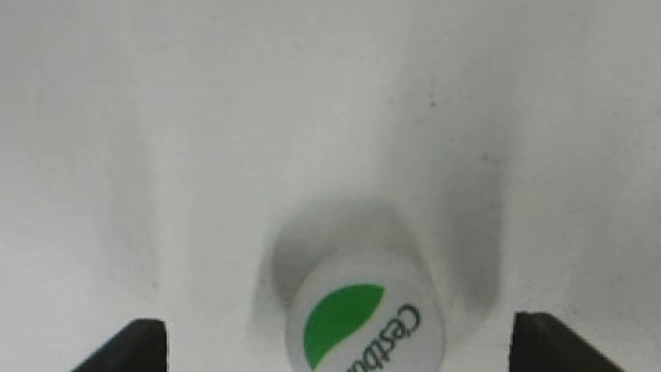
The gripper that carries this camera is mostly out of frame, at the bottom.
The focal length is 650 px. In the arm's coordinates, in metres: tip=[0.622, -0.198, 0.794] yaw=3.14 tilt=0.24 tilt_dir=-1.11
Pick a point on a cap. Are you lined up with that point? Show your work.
Cap: at (364, 338)
Going straight down, the gripper lands at: (343, 355)
Gap right in the picture ≈ 0.004 m
Gap up in the picture ≈ 0.004 m
Picture right, in the arm's axes = (cos(yaw), sin(yaw)) = (cos(3.14), sin(3.14)) = (-1.000, 0.002)
Picture up, in the arm's axes = (-sin(yaw), cos(yaw)) = (-0.002, -1.000)
Move = gap right × picture right + gap up × picture up = 0.004 × (-1.000, 0.002) + 0.004 × (-0.002, -1.000) = (-0.004, -0.004) m
Goal = tip + move = (0.622, -0.198) + (-0.004, -0.004) = (0.618, -0.202) m
Length of the move = √((-0.004)² + (-0.004)²) = 0.006 m
Lined up (within 0.02 m)? 0.006 < 0.02, so yes
